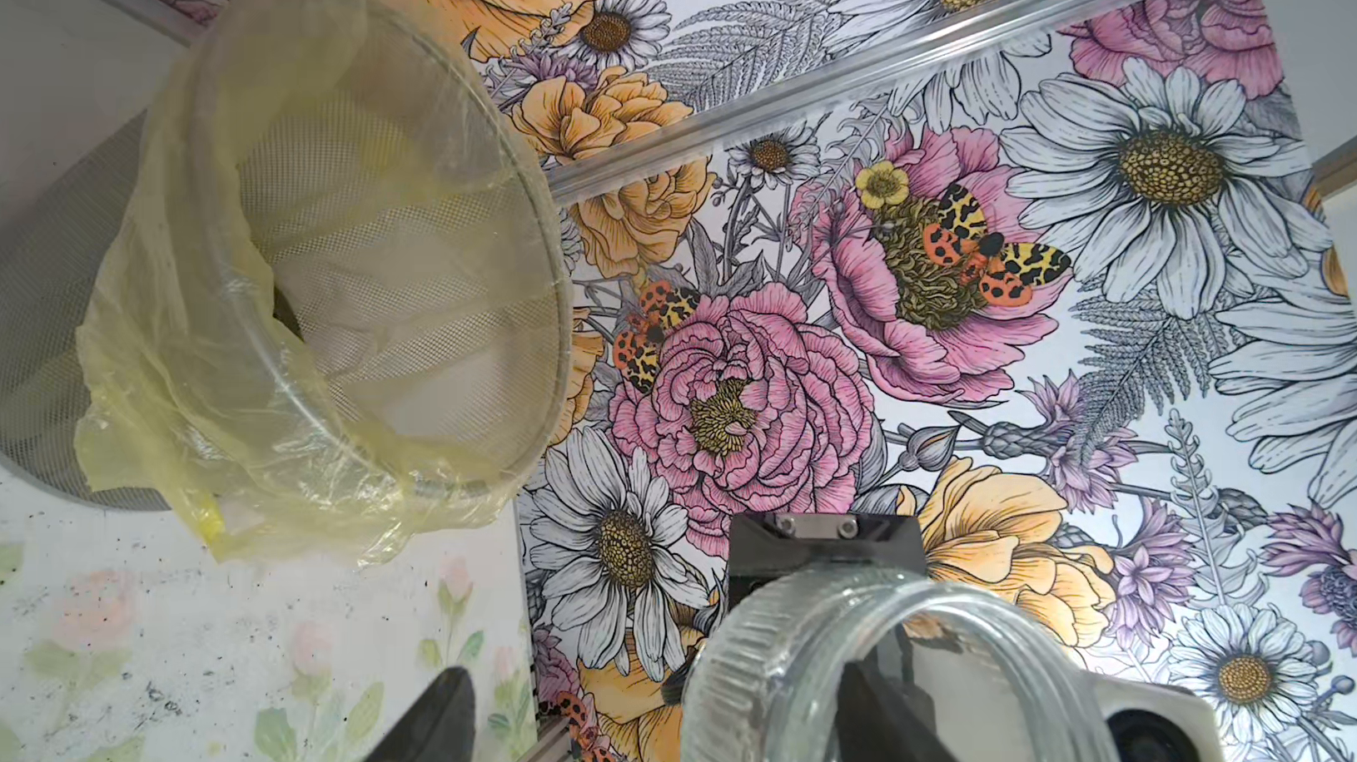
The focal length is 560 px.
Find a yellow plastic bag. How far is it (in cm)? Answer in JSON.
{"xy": [167, 383], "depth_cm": 19.6}
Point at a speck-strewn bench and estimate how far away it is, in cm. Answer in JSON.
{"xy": [53, 635], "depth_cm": 34.1}
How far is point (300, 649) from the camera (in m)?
0.477
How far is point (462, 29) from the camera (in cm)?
57.2
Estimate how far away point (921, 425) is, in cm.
68.1
